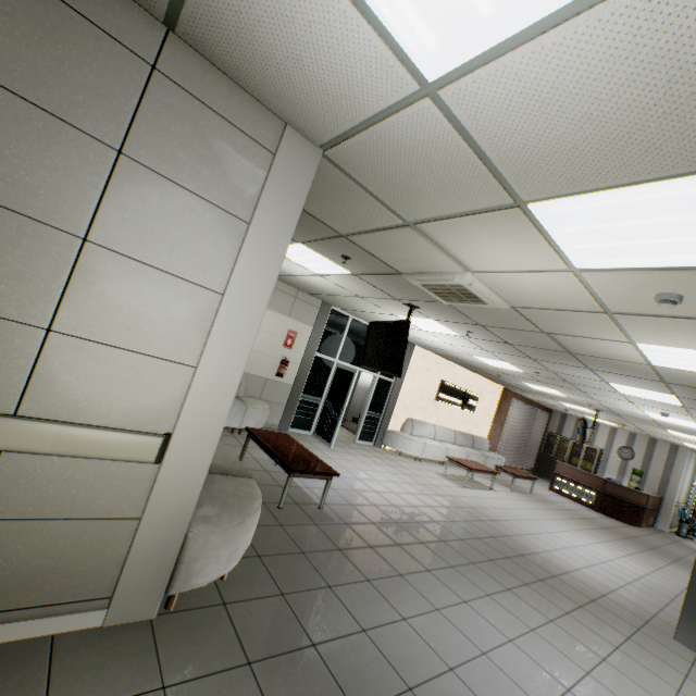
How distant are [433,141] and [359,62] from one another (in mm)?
575

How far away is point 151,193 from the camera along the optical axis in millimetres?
1903

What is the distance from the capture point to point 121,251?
186 centimetres

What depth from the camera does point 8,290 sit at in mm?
1631

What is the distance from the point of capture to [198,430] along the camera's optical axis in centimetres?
222

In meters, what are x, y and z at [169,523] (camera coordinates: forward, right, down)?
(2.21, -1.13, 1.11)

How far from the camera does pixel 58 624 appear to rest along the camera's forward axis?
1.94 meters

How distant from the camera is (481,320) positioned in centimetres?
535

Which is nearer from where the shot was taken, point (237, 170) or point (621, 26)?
point (621, 26)

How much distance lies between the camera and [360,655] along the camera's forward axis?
8.24ft

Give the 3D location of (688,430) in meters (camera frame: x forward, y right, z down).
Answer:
(9.02, 8.84, 2.13)

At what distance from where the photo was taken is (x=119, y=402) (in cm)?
197

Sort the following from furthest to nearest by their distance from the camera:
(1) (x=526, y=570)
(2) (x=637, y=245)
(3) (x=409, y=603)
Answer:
(1) (x=526, y=570) → (3) (x=409, y=603) → (2) (x=637, y=245)

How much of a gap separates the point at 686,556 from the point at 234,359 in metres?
14.3

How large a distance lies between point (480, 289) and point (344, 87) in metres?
2.69

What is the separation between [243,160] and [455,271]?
2436 mm

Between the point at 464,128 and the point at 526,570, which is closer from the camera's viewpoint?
the point at 464,128

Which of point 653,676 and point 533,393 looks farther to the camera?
point 533,393

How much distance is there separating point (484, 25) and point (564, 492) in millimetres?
15517

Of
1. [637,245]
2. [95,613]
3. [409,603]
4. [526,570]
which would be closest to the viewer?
[95,613]

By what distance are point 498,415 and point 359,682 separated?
13.6 metres

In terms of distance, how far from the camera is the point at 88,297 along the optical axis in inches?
71.3

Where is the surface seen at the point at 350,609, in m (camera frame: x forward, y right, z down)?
(2.96, 0.02, 2.22)
